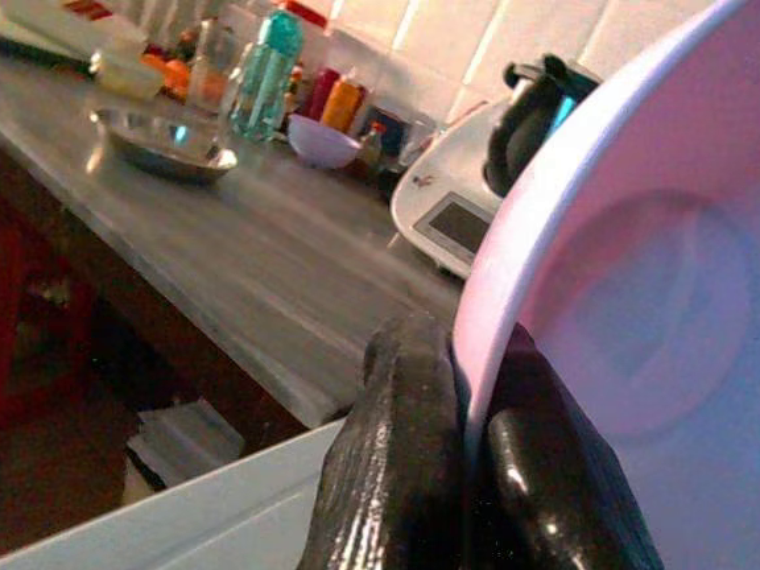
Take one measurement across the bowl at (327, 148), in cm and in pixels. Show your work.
Physical size: about 11.6 cm
Opposite edges: (289, 132), (351, 159)
Size in the image = sqrt((351 - 289)^2 + (159 - 132)^2) = 68 px
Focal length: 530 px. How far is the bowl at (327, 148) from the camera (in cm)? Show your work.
Depth = focal length * physical size / size in the image = 530 * 11.6 / 68 = 90.4 cm
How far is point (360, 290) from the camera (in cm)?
52.7
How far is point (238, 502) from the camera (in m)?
0.24
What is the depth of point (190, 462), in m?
0.86
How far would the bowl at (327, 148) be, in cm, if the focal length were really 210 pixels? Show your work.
Depth = focal length * physical size / size in the image = 210 * 11.6 / 68 = 35.8 cm
